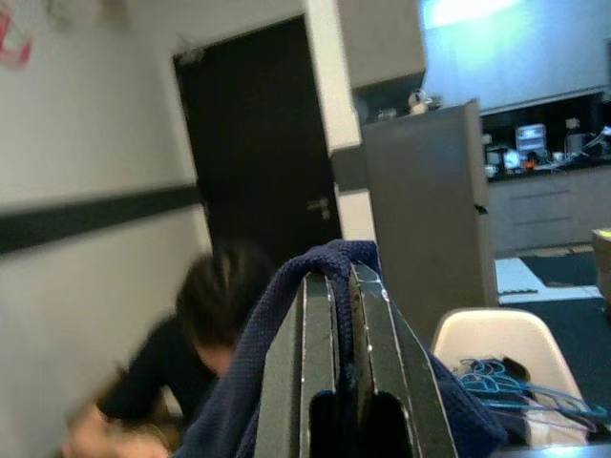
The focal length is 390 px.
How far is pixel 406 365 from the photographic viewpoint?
70 mm

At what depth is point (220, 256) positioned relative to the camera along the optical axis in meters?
0.630

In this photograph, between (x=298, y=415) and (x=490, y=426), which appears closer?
(x=298, y=415)

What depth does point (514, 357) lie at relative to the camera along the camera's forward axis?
917 millimetres

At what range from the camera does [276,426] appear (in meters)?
0.064

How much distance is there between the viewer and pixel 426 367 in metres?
0.071

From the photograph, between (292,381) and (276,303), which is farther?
(276,303)

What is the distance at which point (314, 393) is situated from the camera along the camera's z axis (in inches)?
2.56

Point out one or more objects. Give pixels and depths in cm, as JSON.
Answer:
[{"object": "navy cloth", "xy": [258, 345], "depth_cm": 10.4}]

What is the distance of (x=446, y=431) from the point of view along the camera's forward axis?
0.200 ft

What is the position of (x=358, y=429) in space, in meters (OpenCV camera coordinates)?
(0.009, 0.037, 0.070)

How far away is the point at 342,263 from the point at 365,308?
0.021m

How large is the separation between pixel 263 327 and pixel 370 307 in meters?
0.037

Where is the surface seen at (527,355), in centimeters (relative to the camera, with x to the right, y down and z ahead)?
(51.3, 30.2, 90.5)

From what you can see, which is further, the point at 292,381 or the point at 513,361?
the point at 513,361

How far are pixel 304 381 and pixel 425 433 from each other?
2.1 centimetres

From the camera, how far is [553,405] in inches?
33.67
